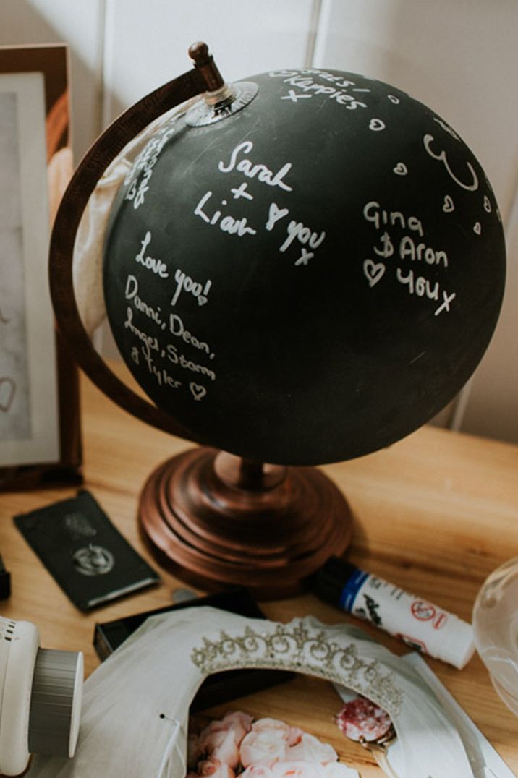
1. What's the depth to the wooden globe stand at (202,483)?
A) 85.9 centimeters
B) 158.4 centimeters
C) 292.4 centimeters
A
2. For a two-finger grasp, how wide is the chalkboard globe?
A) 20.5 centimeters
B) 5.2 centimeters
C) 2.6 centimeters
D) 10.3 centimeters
A
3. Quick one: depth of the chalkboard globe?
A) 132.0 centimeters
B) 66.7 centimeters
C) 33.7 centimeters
B
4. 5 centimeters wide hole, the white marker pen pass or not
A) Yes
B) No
A
